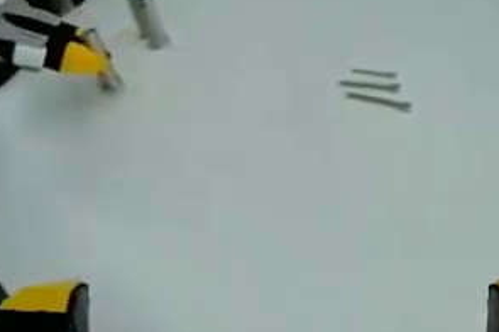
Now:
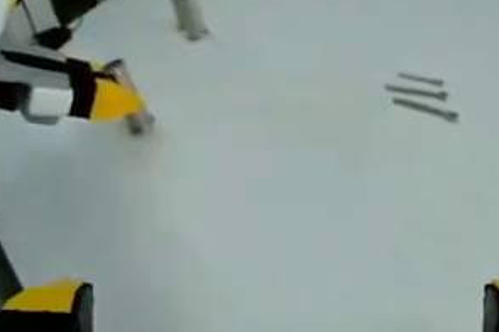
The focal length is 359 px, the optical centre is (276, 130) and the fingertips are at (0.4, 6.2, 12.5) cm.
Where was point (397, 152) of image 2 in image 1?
[355, 146]
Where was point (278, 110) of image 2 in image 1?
[239, 112]
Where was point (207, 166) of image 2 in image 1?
[175, 168]
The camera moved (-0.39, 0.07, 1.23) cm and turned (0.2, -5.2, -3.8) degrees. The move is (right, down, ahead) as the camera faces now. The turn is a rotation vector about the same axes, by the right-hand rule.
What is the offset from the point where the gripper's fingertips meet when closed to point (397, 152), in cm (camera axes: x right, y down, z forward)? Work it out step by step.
Match in image 1: (355, 146)
Lens distortion: small
With the camera's turn undone = (355, 146) rotated by (-0.2, 5.2, 3.8) degrees = (389, 154)
Disparity in x = 389 - 397 = -8 px, too small to triangulate
Depth by eye ≈ 23.3 cm
Right of the camera ≈ 8.2 cm
Down from the camera ≈ 1.5 cm
Offset = (right, down, depth) - fingertips = (8.2, 1.5, 23.3) - (0.4, 6.2, 12.5) = (7.8, -4.7, 10.8) cm
Would closing now pinch that exact spot? no
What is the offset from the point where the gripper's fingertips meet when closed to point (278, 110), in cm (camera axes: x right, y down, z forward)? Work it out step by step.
Match in image 1: (239, 112)
Lens distortion: small
With the camera's turn undone = (239, 112) rotated by (-0.2, 5.2, 3.8) degrees = (273, 112)
Disparity in x = 273 - 278 = -5 px, too small to triangulate
Depth by eye ≈ 28.5 cm
Right of the camera = (x - centre x) · depth / focal length = (278 - 276) · 28.5 / 359 = 0.2 cm
Down from the camera = (y - centre y) · depth / focal length = (110 - 130) · 28.5 / 359 = -1.6 cm
Offset = (right, down, depth) - fingertips = (0.2, -1.6, 28.5) - (0.4, 6.2, 12.5) = (-0.2, -7.8, 16.0) cm
Would closing now pinch that exact spot? no
